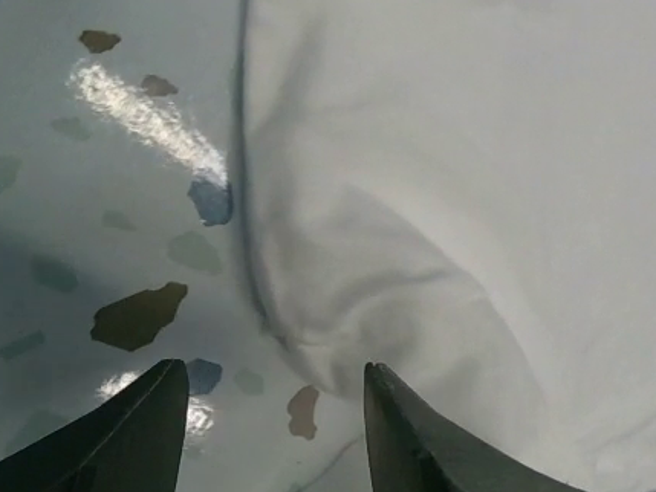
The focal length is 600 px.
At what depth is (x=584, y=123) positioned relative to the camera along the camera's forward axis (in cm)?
23.0

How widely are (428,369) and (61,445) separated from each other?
0.377 feet

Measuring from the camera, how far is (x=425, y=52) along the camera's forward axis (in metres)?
0.185

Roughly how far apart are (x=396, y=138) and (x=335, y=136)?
2.3cm

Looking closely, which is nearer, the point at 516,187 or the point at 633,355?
the point at 516,187

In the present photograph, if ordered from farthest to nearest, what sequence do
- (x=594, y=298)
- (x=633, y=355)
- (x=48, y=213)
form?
(x=633, y=355) > (x=594, y=298) > (x=48, y=213)

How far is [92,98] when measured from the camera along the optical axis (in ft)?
0.450

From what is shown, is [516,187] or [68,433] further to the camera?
[516,187]

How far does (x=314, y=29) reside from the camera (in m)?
0.164

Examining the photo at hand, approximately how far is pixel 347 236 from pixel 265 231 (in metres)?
0.028

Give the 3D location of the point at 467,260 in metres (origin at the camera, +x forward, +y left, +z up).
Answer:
(0.211, -0.049, -0.005)

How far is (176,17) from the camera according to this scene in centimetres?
14.4

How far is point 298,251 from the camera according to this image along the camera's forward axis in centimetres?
17.2

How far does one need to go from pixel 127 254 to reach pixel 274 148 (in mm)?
48

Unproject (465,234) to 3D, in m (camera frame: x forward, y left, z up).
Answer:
(0.209, -0.047, 0.004)

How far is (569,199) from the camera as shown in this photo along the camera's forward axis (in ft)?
0.769

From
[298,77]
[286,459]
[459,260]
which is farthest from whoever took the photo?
[459,260]

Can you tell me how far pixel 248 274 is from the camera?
0.167 metres

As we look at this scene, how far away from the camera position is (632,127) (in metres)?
0.246

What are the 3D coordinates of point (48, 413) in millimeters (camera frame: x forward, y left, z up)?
(144, 70, -42)

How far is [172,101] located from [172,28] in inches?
0.67

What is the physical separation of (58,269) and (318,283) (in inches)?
2.80
